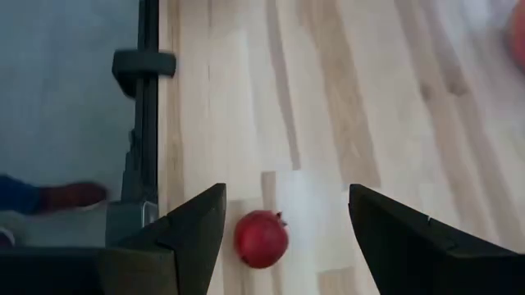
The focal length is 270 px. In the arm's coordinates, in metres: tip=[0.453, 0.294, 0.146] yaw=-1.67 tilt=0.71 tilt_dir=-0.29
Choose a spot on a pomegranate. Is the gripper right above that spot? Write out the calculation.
Pomegranate: pixel (262, 238)
Where the gripper would land: (250, 217)
Error right in the picture ≈ 0.009 m
Error up in the picture ≈ -0.017 m
Picture right, in the arm's axes = (cos(yaw), sin(yaw)) = (cos(-1.67), sin(-1.67)) = (-0.099, -0.995)
Picture up, in the arm's axes = (-sin(yaw), cos(yaw)) = (0.995, -0.099)
Move = error right × picture right + error up × picture up = 0.009 × (-0.099, -0.995) + (-0.017) × (0.995, -0.099) = (-0.018, -0.007) m
Goal = tip + move = (0.453, 0.294) + (-0.018, -0.007) = (0.435, 0.287) m
Distance to move = √((-0.018)² + (-0.007)²) = 0.019 m
Lined up (within 0.02 m)? 0.019 < 0.02, so yes
